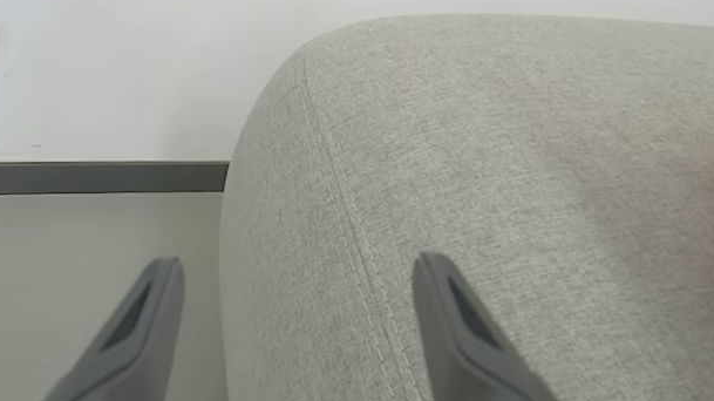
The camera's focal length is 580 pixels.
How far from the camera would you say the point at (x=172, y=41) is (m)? 0.604 metres
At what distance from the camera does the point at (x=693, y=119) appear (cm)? 27.4 centimetres
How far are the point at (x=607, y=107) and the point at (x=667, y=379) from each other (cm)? 14.5 centimetres
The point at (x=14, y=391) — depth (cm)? 47.2 centimetres
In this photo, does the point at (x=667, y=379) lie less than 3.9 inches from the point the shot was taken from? no
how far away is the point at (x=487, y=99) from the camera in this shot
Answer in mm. 279 millimetres
